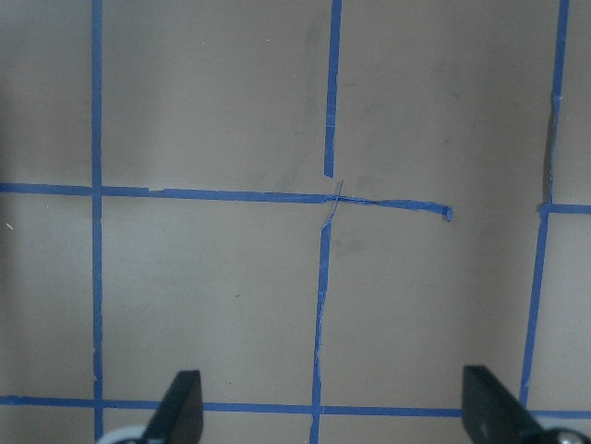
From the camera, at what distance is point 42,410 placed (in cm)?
47.7

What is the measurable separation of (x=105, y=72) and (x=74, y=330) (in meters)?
0.277

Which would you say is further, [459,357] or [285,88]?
[459,357]

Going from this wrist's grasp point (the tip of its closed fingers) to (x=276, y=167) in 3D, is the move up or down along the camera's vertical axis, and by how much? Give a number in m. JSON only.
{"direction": "up", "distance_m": 0.117}

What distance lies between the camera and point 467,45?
0.442 m

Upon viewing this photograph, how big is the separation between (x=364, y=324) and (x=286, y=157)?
0.201 metres

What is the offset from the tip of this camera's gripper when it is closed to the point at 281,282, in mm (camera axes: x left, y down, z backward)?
(29, 6, -306)

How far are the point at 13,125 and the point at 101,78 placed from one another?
0.104 metres

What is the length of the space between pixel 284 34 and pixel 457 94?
7.46 inches

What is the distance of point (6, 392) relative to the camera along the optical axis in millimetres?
474

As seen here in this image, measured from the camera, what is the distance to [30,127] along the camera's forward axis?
0.442 m

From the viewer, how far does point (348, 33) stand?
1.437 feet

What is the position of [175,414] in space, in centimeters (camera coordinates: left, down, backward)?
(3.3, 5.2, -11.7)

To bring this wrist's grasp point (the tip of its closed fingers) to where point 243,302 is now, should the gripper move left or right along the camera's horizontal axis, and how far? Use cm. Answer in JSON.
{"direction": "left", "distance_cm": 7.1}

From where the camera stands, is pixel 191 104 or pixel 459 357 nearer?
pixel 191 104

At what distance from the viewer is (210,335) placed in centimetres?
47.2

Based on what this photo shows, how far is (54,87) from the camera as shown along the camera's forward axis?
0.438 meters

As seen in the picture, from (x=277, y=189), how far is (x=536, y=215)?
0.282 metres

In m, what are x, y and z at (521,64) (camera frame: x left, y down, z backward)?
(-0.234, -0.166, -0.445)

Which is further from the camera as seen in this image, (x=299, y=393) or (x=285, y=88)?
(x=299, y=393)

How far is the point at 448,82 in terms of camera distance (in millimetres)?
446

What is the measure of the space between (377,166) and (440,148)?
0.069m

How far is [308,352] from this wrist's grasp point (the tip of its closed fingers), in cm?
32.8

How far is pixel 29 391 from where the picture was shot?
474 millimetres

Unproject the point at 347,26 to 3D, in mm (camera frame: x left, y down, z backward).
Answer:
(-52, -201, -437)
